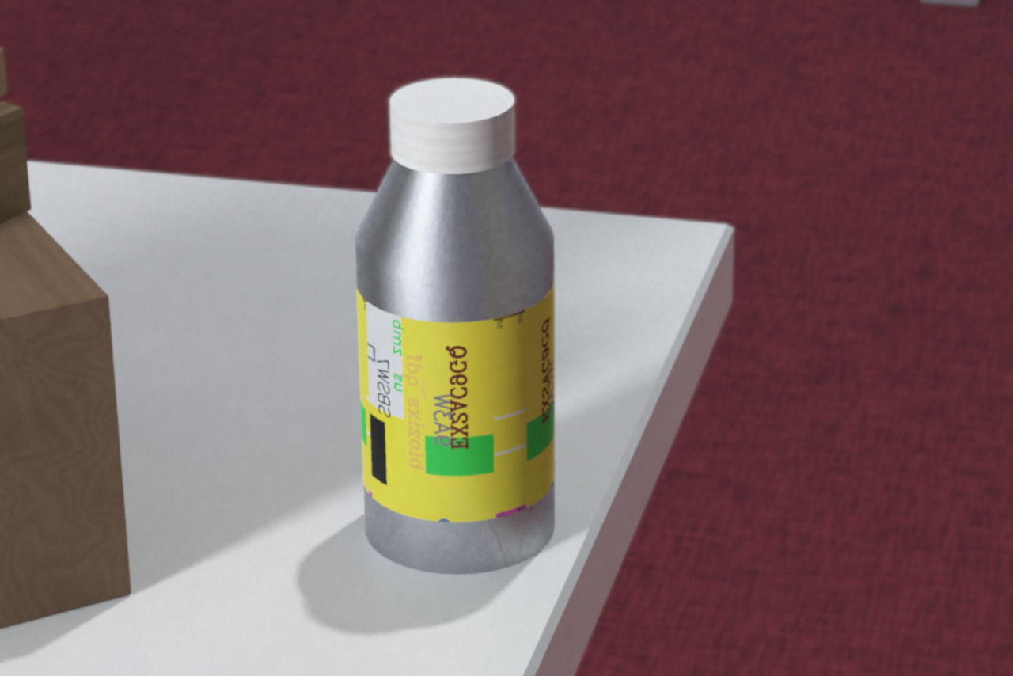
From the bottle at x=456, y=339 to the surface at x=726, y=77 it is 100.3 inches.
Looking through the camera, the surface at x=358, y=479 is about 30.0 inches away.
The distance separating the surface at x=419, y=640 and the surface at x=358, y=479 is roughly 3.3 inches.
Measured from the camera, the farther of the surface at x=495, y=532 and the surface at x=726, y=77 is the surface at x=726, y=77.
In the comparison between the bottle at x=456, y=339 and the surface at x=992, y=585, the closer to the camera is the bottle at x=456, y=339.
